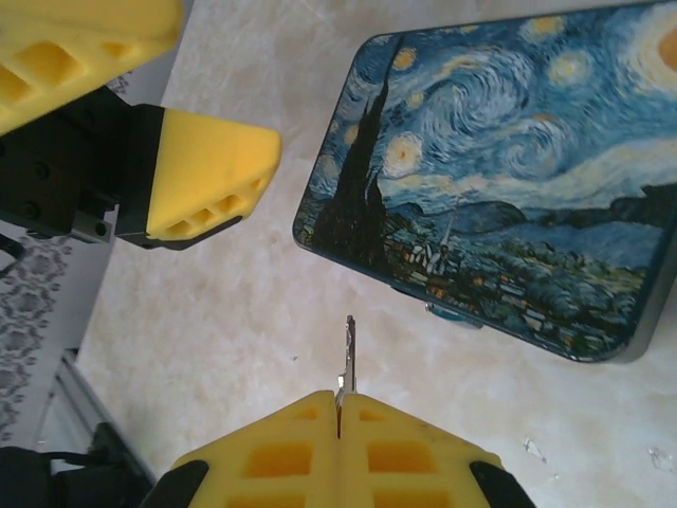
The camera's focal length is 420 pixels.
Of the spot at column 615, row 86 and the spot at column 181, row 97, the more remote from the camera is the spot at column 181, row 97.
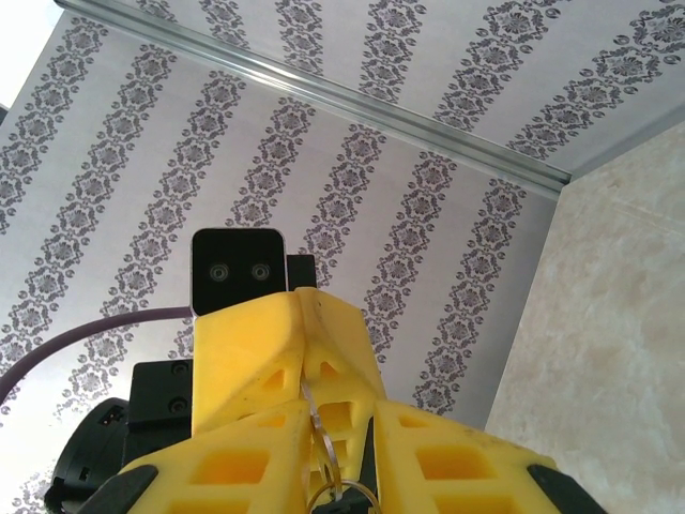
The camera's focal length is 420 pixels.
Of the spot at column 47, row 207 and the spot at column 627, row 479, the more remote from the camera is the spot at column 47, row 207.
